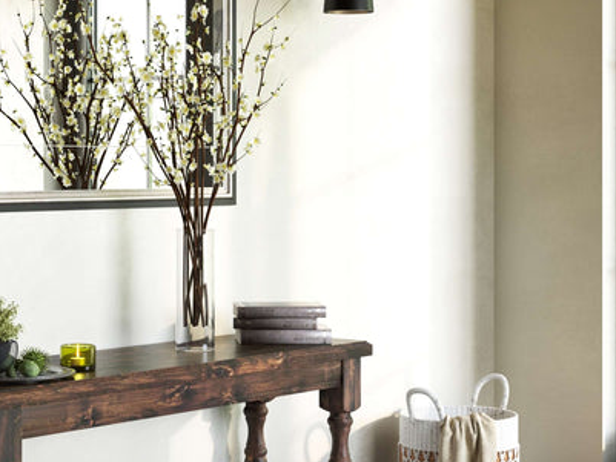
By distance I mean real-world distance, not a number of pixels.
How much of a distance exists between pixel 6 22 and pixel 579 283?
269 cm

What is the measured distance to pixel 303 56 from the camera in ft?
16.2

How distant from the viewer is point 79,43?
13.6 ft

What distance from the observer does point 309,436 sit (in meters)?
4.98

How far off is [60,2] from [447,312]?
223 cm

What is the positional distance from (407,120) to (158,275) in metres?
1.44

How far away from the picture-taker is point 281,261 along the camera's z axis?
487 cm

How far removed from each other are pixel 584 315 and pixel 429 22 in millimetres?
1268

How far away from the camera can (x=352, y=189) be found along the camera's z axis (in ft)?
17.0

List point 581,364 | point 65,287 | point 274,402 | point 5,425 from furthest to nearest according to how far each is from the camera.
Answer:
point 581,364 > point 274,402 > point 65,287 > point 5,425

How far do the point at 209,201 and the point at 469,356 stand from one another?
175 centimetres

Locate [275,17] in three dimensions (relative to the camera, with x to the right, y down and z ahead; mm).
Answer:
(-106, -691, 4804)

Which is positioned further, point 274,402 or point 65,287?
point 274,402

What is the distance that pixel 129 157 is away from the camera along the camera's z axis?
4.29 meters

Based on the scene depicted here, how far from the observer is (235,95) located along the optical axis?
182 inches

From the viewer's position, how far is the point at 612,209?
5.72 metres

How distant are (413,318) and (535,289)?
24.0 inches

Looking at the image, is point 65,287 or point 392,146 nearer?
point 65,287

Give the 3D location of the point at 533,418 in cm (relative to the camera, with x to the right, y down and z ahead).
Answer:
(89, 74, 584)

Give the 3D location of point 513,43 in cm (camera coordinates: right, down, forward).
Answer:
(81, -73, 589)

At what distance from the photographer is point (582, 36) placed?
571 cm

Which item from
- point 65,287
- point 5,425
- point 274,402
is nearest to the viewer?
point 5,425

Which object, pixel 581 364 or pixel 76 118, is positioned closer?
pixel 76 118
